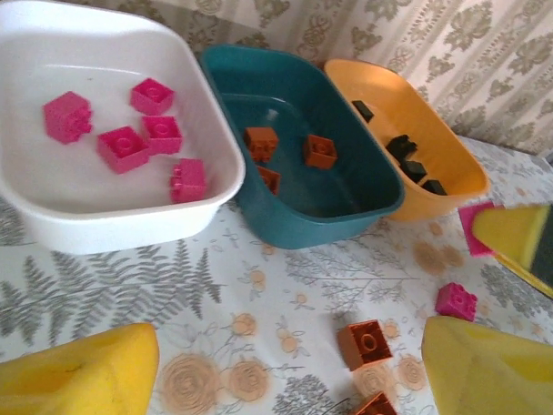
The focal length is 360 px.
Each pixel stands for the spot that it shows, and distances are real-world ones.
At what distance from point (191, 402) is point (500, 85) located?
0.65m

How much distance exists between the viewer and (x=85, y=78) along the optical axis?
0.36m

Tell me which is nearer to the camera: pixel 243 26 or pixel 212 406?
pixel 212 406

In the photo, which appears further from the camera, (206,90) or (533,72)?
(533,72)

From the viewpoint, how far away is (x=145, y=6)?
41.3 centimetres

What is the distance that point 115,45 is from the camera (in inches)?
14.35

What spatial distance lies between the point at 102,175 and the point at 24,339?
138 mm

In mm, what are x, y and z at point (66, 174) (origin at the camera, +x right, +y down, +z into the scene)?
(-171, -27, 291)

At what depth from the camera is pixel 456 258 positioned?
41.9 cm

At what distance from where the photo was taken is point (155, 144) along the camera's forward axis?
1.061 ft

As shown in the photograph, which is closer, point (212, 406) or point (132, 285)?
point (212, 406)

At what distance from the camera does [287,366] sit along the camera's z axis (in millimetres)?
265

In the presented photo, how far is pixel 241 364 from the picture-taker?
254 millimetres

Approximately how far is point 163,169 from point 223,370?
18.3cm

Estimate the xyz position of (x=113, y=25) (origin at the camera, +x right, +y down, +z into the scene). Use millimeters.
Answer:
(-162, -181, 352)

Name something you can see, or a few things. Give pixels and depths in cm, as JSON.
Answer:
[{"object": "loose magenta block", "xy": [456, 300], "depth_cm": 34.2}, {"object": "teal tray", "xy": [316, 227], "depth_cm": 28.4}, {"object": "white tray", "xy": [80, 230], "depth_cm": 21.9}, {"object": "orange tray", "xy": [444, 203], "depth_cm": 38.5}]

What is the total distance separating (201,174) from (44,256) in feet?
0.42

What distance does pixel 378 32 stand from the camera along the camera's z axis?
0.48 m
